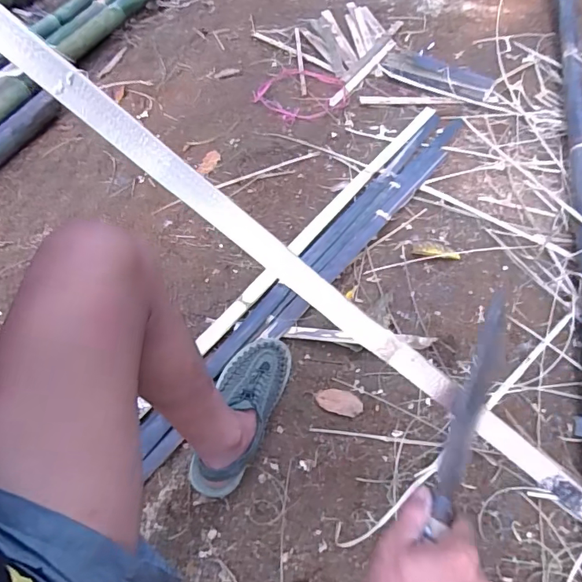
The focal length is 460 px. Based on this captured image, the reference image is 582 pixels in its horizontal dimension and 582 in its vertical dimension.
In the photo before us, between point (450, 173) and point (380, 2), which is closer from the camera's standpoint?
point (450, 173)

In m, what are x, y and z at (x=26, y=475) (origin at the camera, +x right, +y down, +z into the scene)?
(-0.226, 0.158, 0.390)

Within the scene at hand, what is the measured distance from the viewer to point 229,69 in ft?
5.044

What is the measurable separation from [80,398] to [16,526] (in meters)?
0.111

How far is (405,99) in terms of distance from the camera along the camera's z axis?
1.372m

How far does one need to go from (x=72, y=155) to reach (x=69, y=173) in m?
0.086

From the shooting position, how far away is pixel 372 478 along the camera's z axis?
757 mm

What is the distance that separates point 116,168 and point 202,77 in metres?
0.491

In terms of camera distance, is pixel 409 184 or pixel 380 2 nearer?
pixel 409 184

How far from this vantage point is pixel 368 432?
31.60 inches

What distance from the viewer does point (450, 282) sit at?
3.263 feet

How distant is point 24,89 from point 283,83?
0.786 m

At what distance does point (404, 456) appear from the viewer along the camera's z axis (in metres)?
0.776

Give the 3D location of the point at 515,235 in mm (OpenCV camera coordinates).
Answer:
(515, -127, 1054)

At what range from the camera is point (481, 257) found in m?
1.010

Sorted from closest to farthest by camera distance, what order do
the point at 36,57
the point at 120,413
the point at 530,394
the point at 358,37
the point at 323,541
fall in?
the point at 36,57
the point at 120,413
the point at 323,541
the point at 530,394
the point at 358,37

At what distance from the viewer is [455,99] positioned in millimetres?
1361

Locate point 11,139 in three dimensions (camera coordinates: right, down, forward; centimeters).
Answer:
(-78.1, -42.4, 128.1)

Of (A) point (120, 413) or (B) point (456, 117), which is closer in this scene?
(A) point (120, 413)

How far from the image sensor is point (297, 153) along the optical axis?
1245 mm

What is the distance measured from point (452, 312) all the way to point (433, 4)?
1.374 m

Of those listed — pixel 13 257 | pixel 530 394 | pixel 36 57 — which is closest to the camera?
pixel 36 57

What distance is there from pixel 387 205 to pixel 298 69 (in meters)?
0.703
